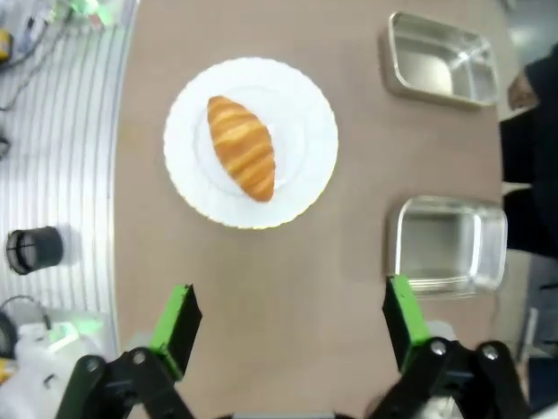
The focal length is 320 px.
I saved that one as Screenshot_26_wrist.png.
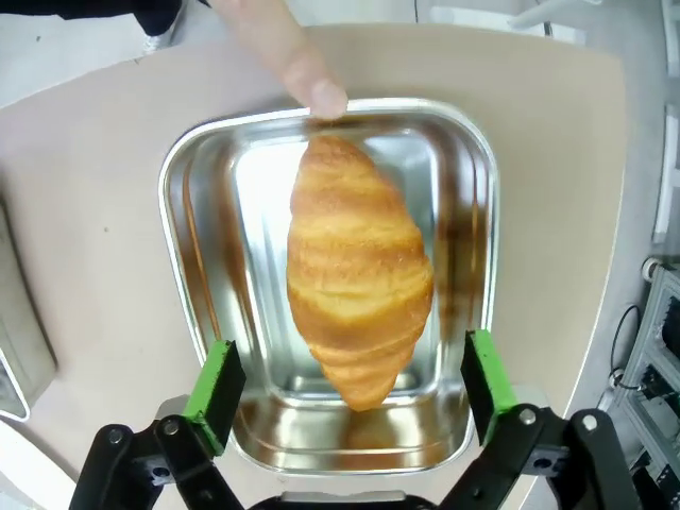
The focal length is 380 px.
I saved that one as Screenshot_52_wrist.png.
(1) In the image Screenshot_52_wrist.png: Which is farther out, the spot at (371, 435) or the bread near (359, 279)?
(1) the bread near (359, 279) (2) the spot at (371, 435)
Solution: (2)
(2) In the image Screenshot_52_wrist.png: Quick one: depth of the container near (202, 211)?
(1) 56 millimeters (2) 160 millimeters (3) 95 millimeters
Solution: (2)
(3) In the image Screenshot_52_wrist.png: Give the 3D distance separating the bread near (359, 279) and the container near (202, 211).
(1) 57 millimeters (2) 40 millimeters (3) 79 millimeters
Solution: (3)
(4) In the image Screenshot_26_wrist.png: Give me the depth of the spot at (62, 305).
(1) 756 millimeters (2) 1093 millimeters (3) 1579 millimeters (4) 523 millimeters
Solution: (4)
